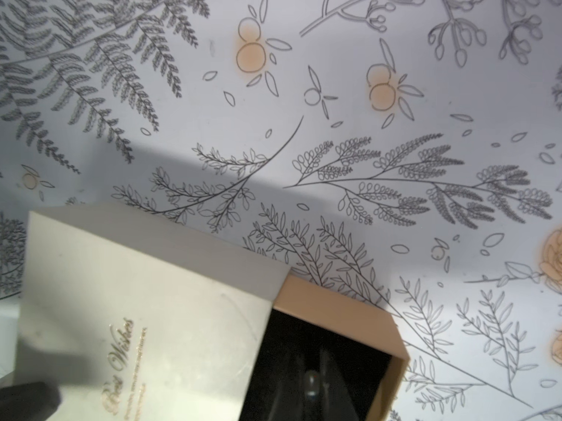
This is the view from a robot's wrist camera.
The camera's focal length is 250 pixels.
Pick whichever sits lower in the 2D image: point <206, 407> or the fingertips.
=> point <206, 407>
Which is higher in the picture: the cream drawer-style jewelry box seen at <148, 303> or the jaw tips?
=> the cream drawer-style jewelry box seen at <148, 303>
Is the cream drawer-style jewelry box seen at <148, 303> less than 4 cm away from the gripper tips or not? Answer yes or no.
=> no
